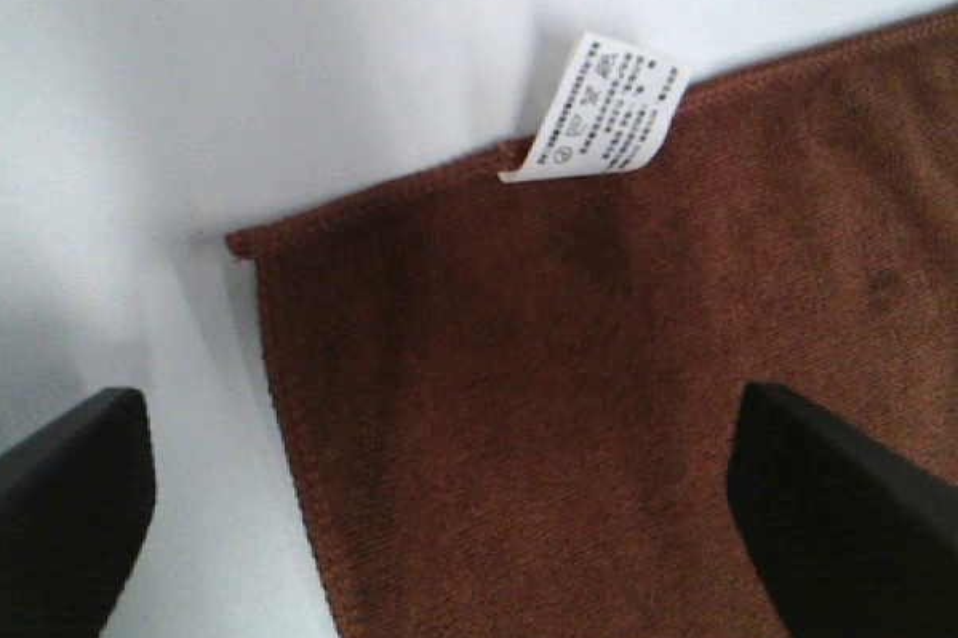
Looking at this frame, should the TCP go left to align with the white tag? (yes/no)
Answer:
No.
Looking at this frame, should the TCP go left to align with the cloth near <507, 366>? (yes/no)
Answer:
No.
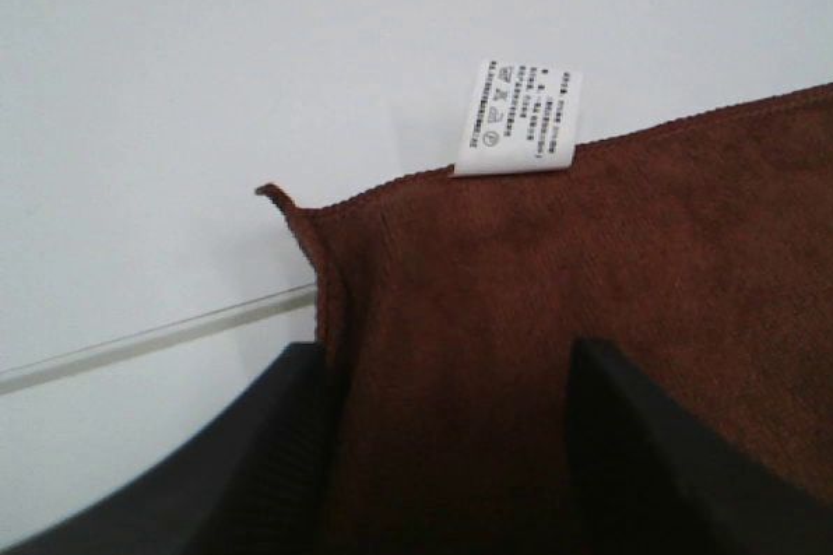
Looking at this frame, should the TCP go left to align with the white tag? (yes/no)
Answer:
No.
